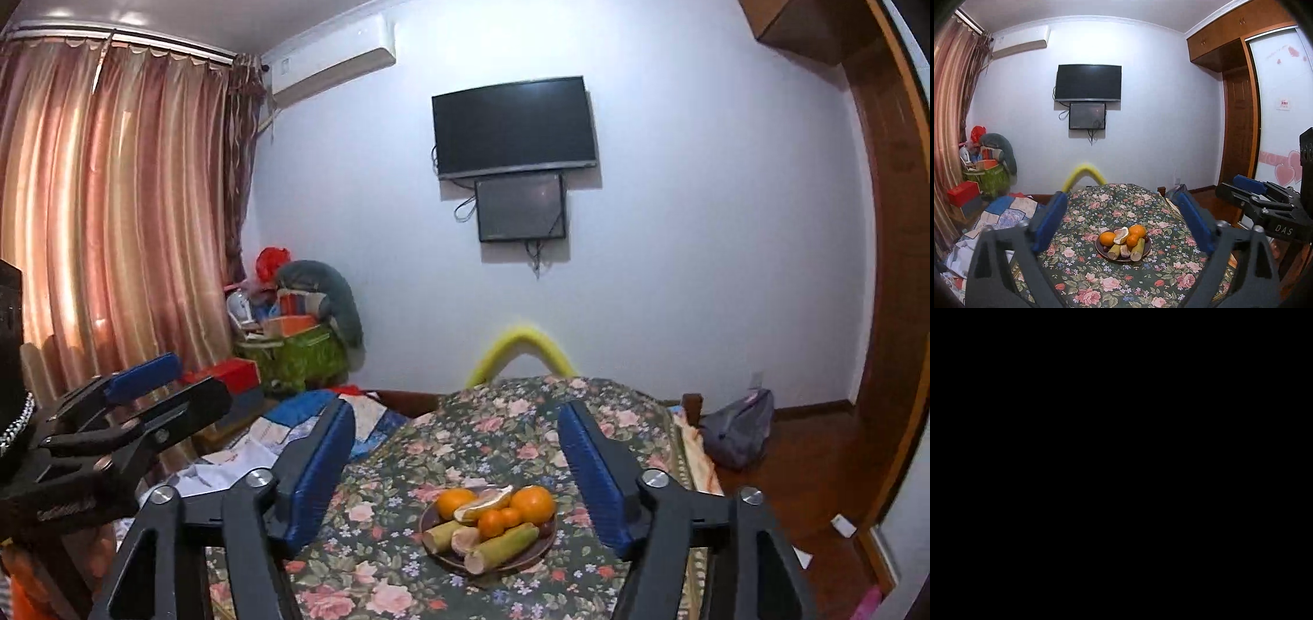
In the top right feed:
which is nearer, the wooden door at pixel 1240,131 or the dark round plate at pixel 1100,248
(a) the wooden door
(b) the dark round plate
b
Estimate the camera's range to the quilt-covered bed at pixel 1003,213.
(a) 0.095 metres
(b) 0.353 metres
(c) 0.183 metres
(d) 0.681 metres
d
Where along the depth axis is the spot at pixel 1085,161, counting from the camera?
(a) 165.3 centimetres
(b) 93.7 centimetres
a
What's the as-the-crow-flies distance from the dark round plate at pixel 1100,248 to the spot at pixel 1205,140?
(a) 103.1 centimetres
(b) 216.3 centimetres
b
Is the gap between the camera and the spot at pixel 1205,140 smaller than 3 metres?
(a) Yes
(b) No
a
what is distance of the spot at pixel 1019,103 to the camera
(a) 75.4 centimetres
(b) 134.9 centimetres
b
